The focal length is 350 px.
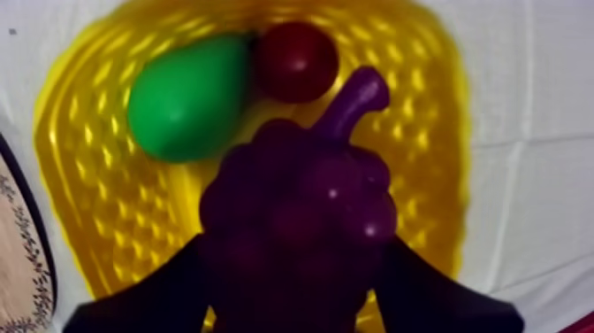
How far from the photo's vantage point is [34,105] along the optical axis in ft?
0.668

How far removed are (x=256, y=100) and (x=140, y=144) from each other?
0.076 metres

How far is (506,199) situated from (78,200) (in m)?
0.319

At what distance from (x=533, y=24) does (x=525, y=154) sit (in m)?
0.115

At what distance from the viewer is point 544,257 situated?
0.304m

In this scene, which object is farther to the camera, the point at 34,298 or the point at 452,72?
the point at 34,298

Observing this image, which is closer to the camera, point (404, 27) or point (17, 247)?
point (404, 27)

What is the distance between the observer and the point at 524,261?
0.301 m

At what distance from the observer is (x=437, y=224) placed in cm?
17.2

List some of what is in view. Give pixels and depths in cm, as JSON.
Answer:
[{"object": "small red fruit", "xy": [296, 59], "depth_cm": 17.2}]

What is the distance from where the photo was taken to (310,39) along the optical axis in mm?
172

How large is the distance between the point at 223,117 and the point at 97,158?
0.229 feet

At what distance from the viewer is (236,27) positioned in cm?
17.7

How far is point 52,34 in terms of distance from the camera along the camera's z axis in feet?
0.625

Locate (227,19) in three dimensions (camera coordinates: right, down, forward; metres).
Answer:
(-0.042, -0.079, 0.166)

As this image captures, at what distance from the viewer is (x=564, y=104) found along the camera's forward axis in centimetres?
25.2

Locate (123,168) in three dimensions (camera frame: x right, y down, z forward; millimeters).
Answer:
(-101, 0, 171)

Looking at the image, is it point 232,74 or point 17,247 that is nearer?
point 232,74
